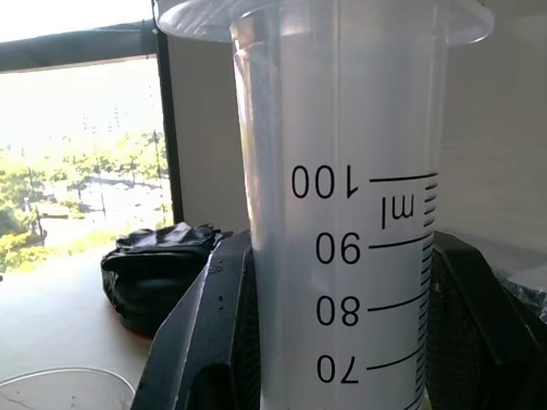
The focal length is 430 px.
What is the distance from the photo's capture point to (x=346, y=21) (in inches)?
2.52

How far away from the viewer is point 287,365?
0.077m

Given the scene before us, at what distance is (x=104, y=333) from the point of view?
485 mm

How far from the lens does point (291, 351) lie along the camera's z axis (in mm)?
76

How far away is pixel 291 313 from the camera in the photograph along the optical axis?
7.4 cm

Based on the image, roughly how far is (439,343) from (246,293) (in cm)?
3.5

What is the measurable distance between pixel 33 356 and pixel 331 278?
47.9 cm

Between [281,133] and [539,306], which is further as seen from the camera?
[539,306]

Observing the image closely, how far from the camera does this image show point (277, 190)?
0.070 m

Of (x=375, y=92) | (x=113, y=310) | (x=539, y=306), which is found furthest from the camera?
(x=113, y=310)

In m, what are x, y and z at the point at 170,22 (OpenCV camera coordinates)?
(-0.018, -0.032, 0.077)

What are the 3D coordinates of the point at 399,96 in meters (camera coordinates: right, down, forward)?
(0.019, -0.017, 0.066)

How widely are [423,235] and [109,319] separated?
519 mm

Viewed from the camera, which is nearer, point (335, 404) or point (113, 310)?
point (335, 404)

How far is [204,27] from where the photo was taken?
7.8 centimetres

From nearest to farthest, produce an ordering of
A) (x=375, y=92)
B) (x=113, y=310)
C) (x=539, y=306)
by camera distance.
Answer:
1. (x=375, y=92)
2. (x=539, y=306)
3. (x=113, y=310)

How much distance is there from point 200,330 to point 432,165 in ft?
0.147

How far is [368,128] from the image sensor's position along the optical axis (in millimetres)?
65

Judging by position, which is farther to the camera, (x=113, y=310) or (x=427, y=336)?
(x=113, y=310)

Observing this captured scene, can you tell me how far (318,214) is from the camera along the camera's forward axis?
0.068m

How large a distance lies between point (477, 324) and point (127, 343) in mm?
464

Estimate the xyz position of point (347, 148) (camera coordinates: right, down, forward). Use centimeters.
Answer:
(1.1, -0.9, 6.6)
